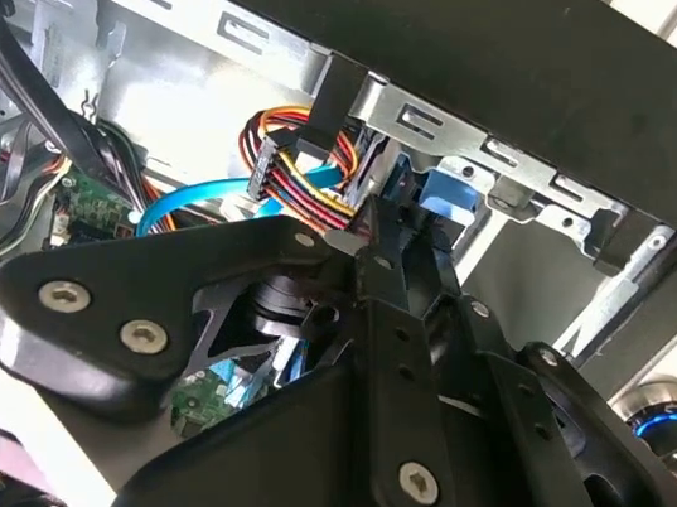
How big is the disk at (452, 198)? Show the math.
Real size ≈ 1.7 cm
Edges: (424, 184), (476, 210)
Size in pixels = √((476 − 424)² + (210 − 184)²) = 58 px
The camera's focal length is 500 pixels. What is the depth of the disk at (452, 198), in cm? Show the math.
Depth = focal length × real size / size in pixels = 500 × 1.7 / 58 = 14.7 cm
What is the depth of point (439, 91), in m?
0.118
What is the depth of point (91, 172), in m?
0.216
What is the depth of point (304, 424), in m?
0.073
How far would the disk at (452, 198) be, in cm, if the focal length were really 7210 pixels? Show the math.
Depth = focal length × real size / size in pixels = 7210 × 1.7 / 58 = 211.3 cm
